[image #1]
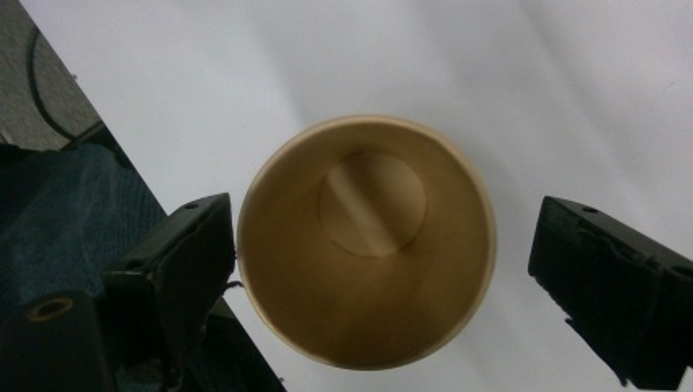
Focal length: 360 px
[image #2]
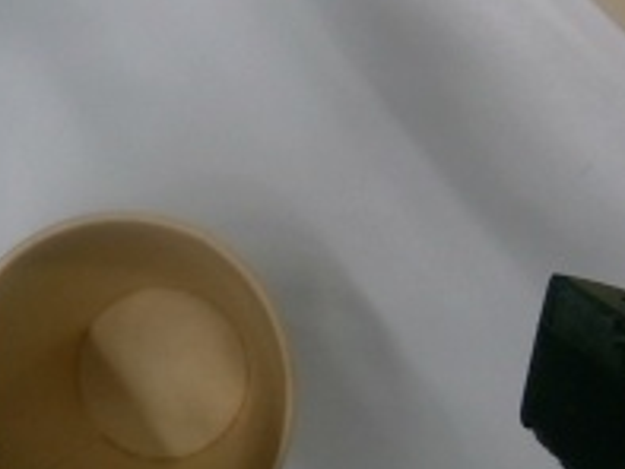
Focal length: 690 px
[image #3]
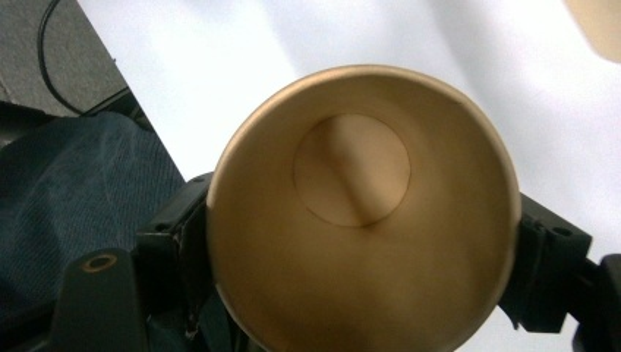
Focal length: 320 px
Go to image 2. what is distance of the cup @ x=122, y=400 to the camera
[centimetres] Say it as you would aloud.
Twenty-one centimetres
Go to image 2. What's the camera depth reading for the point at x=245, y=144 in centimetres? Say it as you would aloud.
Twenty-two centimetres
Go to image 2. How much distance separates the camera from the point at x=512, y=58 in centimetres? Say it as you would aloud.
Twenty-three centimetres
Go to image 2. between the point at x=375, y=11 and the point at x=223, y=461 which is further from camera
The point at x=375, y=11
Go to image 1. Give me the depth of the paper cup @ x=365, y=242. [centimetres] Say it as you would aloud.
Eighteen centimetres
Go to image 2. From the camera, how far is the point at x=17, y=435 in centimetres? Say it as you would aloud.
Sixteen centimetres
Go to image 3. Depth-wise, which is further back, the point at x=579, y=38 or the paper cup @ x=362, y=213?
The point at x=579, y=38
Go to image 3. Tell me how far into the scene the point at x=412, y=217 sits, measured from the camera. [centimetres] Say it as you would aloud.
Thirteen centimetres
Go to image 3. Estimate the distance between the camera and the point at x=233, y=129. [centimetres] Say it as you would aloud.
Twenty-three centimetres
